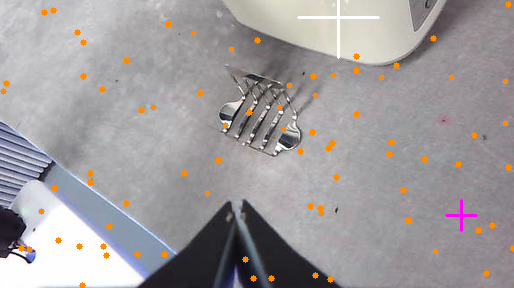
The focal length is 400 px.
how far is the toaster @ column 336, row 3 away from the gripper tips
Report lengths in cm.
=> 26.6
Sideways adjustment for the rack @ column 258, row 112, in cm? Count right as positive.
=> +2.6
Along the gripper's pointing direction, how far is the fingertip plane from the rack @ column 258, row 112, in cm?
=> 35.0
